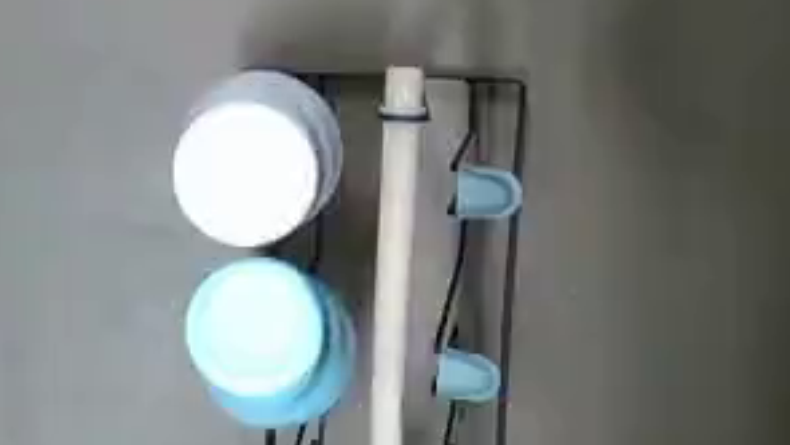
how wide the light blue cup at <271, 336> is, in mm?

64 mm.

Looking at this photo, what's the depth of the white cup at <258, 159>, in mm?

404 mm.

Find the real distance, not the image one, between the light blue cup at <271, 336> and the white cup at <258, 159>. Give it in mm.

73 mm.

